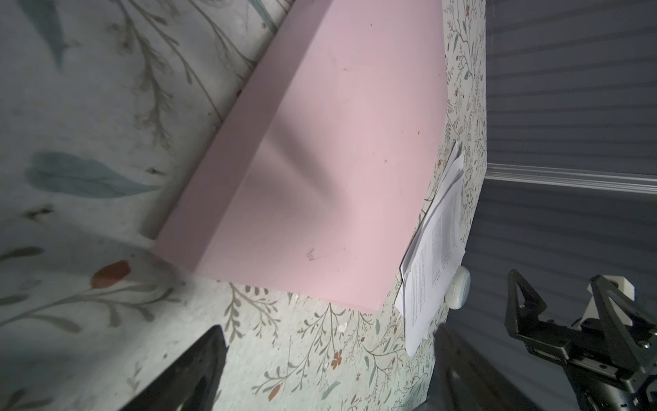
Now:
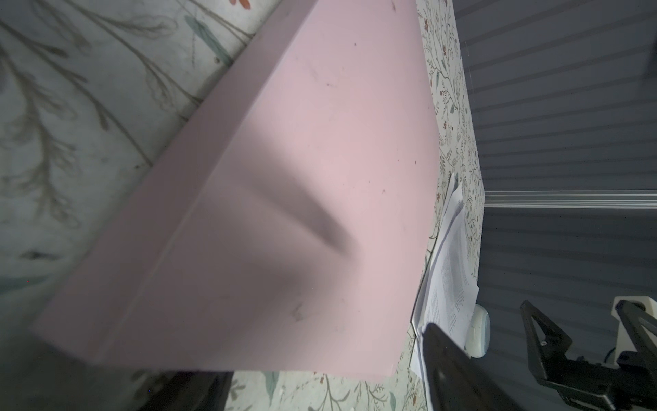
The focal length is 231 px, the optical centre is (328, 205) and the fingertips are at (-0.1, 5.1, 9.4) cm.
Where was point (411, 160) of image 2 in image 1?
[414, 130]
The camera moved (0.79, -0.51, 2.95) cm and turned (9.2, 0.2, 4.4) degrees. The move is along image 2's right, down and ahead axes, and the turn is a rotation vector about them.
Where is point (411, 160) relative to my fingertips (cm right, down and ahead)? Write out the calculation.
Same point in image 1: (414, 130)
Lens distortion: small
Without the rotation = (414, 130) rotated by (-9.2, -0.2, -4.4) degrees = (405, 163)
Shift in x = 405 − 411 = -6 px, too small to triangulate
Depth by eye ≈ 19.1 cm
Right of the camera ≈ 6.9 cm
Down from the camera ≈ -3.5 cm
From the fingertips = (right, down, depth) − fingertips = (6.9, -3.5, 19.1) − (-0.1, 5.1, 9.4) = (7.0, -8.6, 9.7) cm
Between the fingers? no
